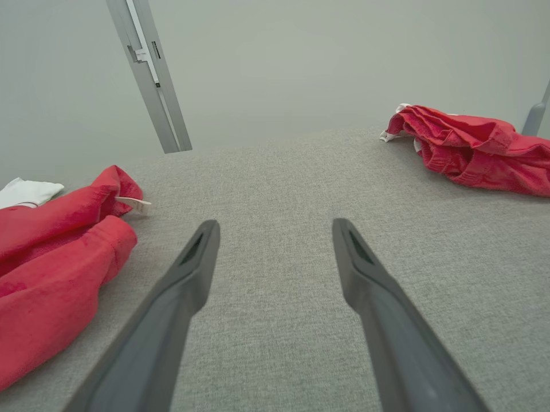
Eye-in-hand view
How far off is pixel (x=129, y=269) from whoever took this picture?
A. 0.227 metres
B. 0.371 metres
A. 0.227 metres
Now find how far pixel (x=337, y=40) is from pixel (x=208, y=192).
A. 0.961 metres
B. 0.518 metres
B. 0.518 metres
how far away is pixel (x=337, y=40) from the camera in this shot
A. 0.623 metres
B. 1.039 metres
A. 0.623 metres
Between pixel (x=193, y=136) and pixel (x=548, y=257), which is nearer the lens?
A. pixel (x=548, y=257)
B. pixel (x=193, y=136)
A. pixel (x=548, y=257)
ok so pixel (x=126, y=269) and pixel (x=208, y=192), which one is further away from the camera in this shot
A. pixel (x=126, y=269)
B. pixel (x=208, y=192)
B. pixel (x=208, y=192)
I need the actual distance from pixel (x=548, y=257) to pixel (x=129, y=269), not the on-screen one.
A. 2.801 metres
B. 1.357 metres
C. 0.318 metres
D. 0.657 metres
C. 0.318 metres
the depth at pixel (x=200, y=76)?
A. 0.082 metres
B. 0.641 metres
C. 0.162 metres
D. 0.323 metres
B. 0.641 metres
What's the distance between pixel (x=193, y=136) and pixel (x=200, y=76)?
A. 0.148 metres
B. 0.483 metres
C. 0.267 metres
D. 0.082 metres
A. 0.148 metres
